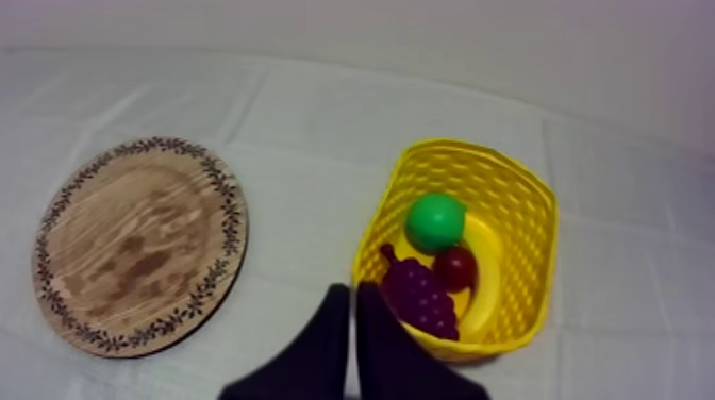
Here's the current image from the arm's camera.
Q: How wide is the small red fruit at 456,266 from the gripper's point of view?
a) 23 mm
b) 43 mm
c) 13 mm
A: b
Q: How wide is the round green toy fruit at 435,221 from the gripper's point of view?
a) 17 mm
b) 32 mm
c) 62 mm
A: c
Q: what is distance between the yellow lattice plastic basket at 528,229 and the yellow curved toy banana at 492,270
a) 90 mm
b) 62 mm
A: b
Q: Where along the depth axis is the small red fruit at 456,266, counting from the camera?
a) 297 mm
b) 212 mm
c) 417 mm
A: c
